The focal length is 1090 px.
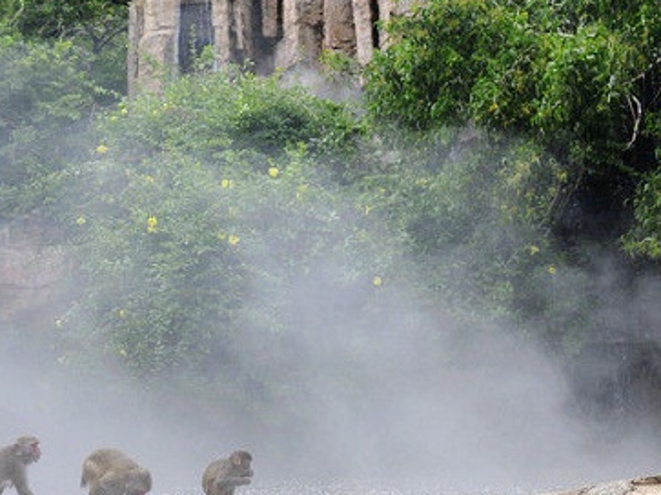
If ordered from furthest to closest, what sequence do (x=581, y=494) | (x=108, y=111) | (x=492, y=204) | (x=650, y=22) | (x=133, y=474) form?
(x=108, y=111) > (x=492, y=204) > (x=650, y=22) > (x=133, y=474) > (x=581, y=494)

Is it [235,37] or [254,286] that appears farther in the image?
[235,37]

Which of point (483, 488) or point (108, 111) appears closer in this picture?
point (483, 488)

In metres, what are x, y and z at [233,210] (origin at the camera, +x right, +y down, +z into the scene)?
(-1.27, -0.49, 14.33)

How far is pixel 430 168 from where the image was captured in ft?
48.4

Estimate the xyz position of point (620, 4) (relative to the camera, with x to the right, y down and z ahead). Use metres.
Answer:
(3.10, -2.61, 11.72)

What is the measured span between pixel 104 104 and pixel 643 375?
537 inches

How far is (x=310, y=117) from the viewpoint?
1725 cm

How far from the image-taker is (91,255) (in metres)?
15.0

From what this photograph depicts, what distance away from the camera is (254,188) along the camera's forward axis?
14721 millimetres

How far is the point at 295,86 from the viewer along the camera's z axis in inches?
705

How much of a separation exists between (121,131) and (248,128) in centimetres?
208

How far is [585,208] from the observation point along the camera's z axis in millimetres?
14576

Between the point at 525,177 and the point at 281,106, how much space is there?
5.55 metres

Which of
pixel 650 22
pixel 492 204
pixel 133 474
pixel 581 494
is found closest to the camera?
pixel 581 494

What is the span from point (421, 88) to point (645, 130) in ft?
9.98

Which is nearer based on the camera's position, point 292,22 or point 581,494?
point 581,494

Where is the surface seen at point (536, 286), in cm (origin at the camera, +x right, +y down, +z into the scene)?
(256, 49, 1371)

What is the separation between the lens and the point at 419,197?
1434cm

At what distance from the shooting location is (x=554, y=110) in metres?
11.5

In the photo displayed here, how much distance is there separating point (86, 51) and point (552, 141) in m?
13.1

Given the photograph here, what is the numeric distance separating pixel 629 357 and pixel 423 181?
11.2ft

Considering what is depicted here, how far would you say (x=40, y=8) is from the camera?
79.2ft
